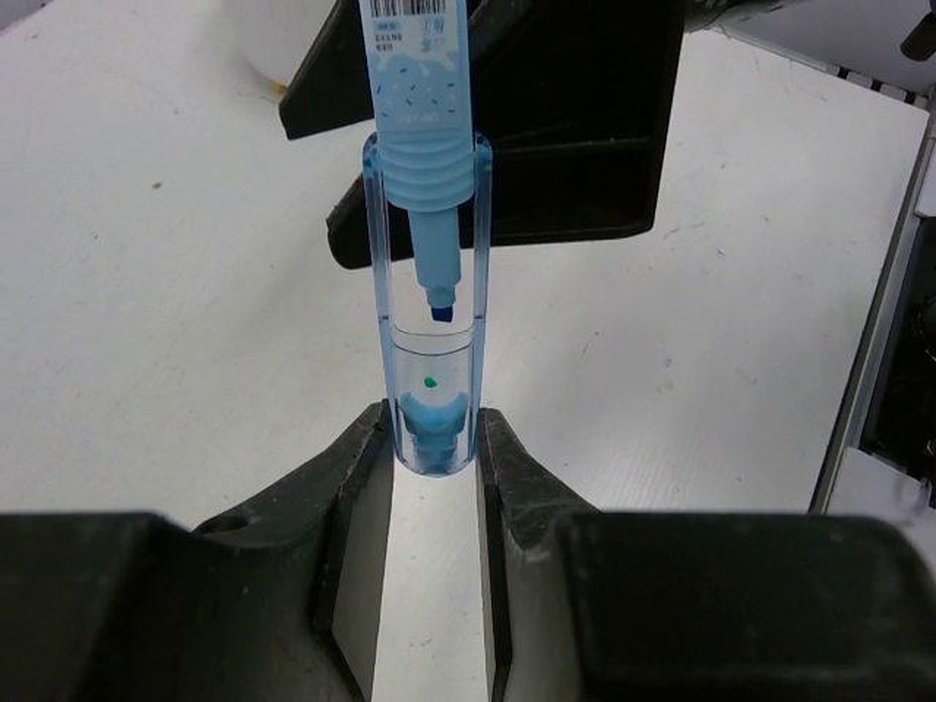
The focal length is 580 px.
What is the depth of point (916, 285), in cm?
39.2
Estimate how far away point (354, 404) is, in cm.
34.9
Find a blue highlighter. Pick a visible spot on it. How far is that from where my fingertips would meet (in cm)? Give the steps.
Where the fingertips would meet: at (436, 421), depth ≈ 14.9 cm
Blue highlighter: at (427, 164), depth ≈ 11.0 cm
Ahead = object depth - fingertip depth = 11.0 - 14.9 = -3.9 cm
Right of the fingertips ≈ 0.0 cm
Down from the fingertips ≈ -5.4 cm
Total distance = sqrt(ahead^2 + right^2 + down^2) = sqrt((-3.9)^2 + 0.0^2 + (-5.4)^2) = 6.7 cm
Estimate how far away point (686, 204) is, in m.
0.423
